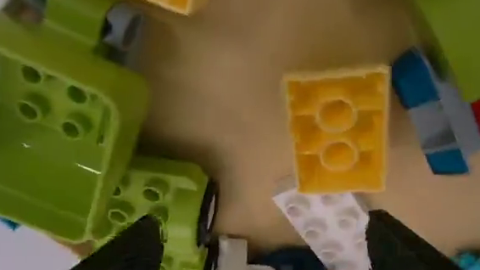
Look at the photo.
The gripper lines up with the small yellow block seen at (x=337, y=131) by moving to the right.
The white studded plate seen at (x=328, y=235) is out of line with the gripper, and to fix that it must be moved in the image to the left.
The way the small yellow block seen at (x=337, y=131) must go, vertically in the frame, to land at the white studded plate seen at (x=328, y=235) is down.
